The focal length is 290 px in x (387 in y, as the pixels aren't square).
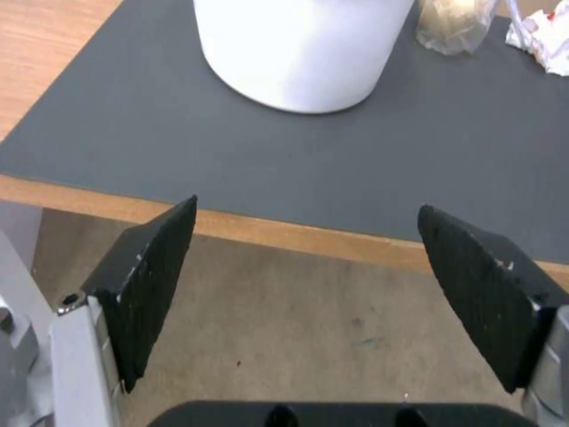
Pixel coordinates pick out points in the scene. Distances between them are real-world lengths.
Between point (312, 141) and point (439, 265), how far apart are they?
14.5 cm

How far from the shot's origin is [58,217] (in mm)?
1068

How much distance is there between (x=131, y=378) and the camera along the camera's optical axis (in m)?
0.079

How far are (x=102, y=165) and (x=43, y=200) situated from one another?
0.135ft

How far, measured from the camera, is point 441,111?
290 millimetres

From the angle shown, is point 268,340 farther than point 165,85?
Yes

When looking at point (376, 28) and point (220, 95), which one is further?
point (220, 95)

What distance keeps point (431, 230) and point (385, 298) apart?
40.15 inches

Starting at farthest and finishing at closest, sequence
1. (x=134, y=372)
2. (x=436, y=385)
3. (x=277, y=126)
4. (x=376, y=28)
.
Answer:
(x=436, y=385) > (x=277, y=126) > (x=376, y=28) > (x=134, y=372)

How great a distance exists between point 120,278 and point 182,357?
2.873ft

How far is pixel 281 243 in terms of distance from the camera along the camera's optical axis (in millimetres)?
205

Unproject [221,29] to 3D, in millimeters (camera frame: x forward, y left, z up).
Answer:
(228, 48, 110)

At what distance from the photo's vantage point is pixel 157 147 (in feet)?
0.700

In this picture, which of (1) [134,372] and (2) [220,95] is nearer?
(1) [134,372]

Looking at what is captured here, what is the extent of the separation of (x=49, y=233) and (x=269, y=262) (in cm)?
79.3

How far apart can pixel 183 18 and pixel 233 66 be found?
0.412 ft

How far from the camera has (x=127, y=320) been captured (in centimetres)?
7.8

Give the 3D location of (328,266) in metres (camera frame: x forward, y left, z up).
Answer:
(1.103, -0.173, -0.144)

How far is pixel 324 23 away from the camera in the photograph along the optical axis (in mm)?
197

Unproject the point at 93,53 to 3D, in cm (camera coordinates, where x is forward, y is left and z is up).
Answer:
(26.3, 17.3, 11.1)

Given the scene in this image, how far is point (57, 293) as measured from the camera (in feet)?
3.056

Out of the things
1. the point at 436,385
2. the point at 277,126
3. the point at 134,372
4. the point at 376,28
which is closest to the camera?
the point at 134,372

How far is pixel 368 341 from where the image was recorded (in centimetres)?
96.2
